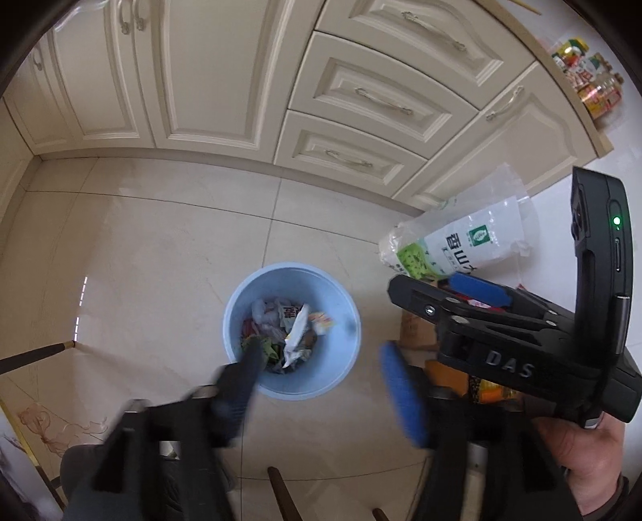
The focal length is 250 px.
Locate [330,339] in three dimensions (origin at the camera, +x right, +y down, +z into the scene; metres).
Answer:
(0.017, 0.138, 0.574)

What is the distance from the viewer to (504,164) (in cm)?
51.0

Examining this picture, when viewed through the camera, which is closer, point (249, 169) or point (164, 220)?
point (164, 220)

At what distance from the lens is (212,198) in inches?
28.07

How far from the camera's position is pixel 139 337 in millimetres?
550

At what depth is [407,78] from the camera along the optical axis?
0.381 meters

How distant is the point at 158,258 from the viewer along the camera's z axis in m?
0.619

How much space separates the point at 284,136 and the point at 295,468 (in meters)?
0.924

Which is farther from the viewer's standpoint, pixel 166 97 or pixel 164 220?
pixel 164 220

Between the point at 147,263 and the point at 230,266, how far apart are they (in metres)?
0.254

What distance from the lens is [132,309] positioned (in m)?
0.561

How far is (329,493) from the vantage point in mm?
576

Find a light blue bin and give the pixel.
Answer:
(240, 304)

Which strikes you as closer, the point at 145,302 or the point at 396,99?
the point at 396,99

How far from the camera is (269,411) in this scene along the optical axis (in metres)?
0.608

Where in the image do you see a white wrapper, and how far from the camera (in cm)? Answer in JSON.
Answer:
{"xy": [297, 328], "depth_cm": 61.9}

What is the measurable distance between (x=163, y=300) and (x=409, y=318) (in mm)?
732

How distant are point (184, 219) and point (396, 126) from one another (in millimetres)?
644

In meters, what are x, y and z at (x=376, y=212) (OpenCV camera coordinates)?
(0.195, -0.245, 0.889)
